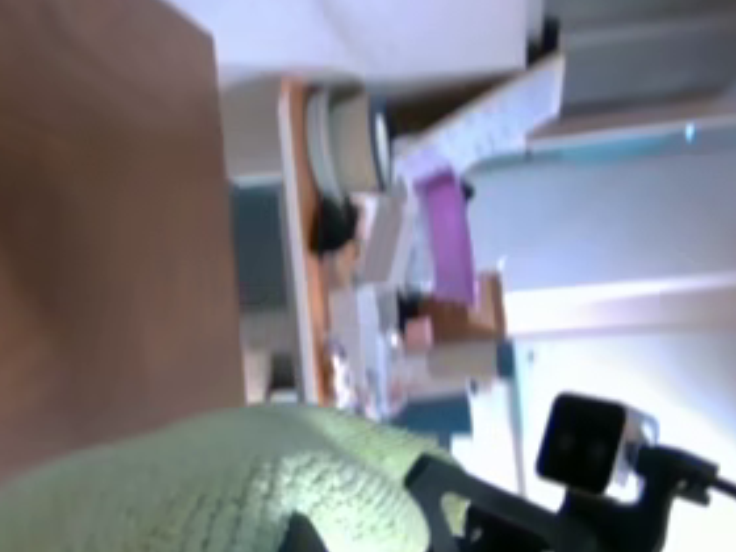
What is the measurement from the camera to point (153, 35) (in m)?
0.807

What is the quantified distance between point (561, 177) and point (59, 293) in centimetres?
288.1

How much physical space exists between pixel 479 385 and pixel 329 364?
65.3 centimetres

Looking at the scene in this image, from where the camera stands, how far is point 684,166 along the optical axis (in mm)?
3257

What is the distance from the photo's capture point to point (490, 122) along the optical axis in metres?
1.698

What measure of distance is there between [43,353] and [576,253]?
2985 mm

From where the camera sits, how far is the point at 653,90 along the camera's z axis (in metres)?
2.169

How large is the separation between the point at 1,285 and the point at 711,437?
333.6 centimetres

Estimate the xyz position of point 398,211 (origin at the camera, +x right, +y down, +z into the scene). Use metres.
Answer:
(0.044, -0.105, 1.408)

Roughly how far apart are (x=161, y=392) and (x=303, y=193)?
0.622 meters

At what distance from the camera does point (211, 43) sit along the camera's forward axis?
0.970m

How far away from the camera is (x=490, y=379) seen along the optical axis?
192.5 centimetres

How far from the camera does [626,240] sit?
3.345 metres

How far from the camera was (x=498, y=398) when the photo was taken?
76.41 inches

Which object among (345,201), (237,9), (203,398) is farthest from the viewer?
(345,201)

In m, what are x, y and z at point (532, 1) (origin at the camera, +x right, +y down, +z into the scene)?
(0.210, -0.359, 1.145)

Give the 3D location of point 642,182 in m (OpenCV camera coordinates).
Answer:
(0.988, -0.344, 3.286)

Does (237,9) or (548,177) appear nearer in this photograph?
(237,9)

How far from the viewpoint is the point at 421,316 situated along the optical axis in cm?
201.1

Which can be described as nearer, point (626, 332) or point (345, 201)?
point (345, 201)

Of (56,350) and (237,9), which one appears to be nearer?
(56,350)

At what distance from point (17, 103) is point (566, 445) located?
0.410 metres

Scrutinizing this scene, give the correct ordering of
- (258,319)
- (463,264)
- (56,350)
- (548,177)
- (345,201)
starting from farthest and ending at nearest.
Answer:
1. (548,177)
2. (463,264)
3. (345,201)
4. (258,319)
5. (56,350)
